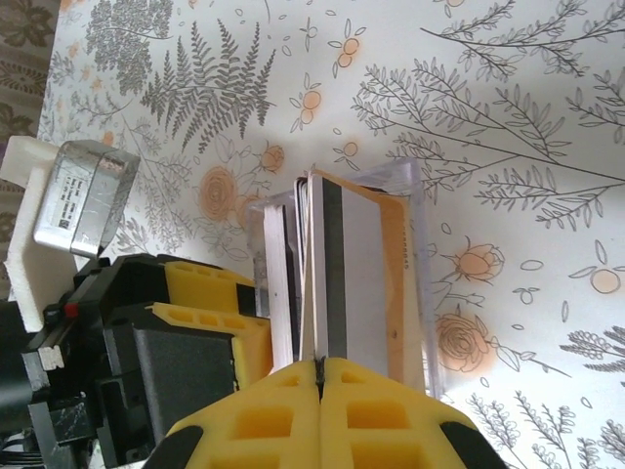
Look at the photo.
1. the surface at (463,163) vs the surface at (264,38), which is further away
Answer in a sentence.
The more distant is the surface at (264,38).
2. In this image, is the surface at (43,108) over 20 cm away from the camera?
yes
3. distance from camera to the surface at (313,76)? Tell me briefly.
Looks like 23.0 cm.
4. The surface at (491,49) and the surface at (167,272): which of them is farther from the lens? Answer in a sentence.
The more distant is the surface at (167,272).
